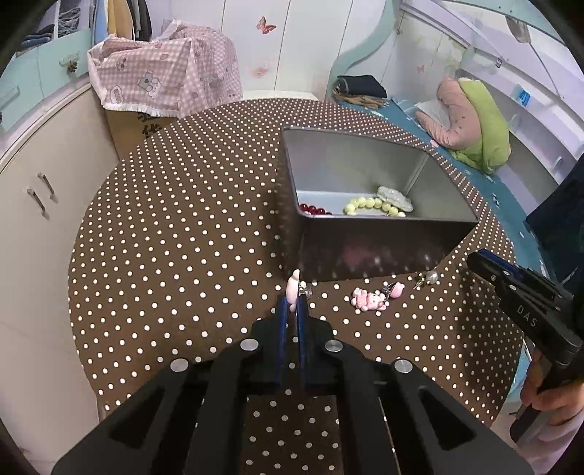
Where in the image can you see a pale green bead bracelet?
(369,205)

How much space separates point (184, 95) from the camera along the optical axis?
61.8 centimetres

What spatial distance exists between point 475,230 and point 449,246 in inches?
5.83

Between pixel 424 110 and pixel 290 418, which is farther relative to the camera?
pixel 424 110

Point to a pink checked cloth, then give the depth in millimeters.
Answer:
[164, 80], 558 millimeters

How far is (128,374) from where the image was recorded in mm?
102

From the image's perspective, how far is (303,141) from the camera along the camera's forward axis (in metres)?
0.161

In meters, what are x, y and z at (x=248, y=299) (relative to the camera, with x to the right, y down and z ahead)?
(-0.030, 0.037, 0.149)

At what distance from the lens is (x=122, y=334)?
0.381 ft

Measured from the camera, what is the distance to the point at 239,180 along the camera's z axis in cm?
21.9

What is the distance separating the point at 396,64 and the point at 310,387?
6.613 ft

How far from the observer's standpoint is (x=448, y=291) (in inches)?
6.81

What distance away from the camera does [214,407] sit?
0.153 ft

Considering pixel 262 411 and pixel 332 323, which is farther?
pixel 332 323

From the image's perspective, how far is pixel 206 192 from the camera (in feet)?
0.666

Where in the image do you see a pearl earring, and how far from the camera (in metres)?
[431, 278], 0.172 metres

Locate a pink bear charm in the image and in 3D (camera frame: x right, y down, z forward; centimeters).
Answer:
(367, 300), at (5.4, 4.0, 15.5)

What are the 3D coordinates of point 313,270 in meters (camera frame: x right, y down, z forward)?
(0.013, 0.017, 0.147)

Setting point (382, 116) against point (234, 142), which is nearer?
point (234, 142)

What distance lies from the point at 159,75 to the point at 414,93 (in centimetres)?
187.4

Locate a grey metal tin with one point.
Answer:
(369, 238)

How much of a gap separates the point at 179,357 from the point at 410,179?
0.257 metres

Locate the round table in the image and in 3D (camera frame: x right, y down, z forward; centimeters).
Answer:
(164, 238), at (-10.7, -0.6, 16.8)
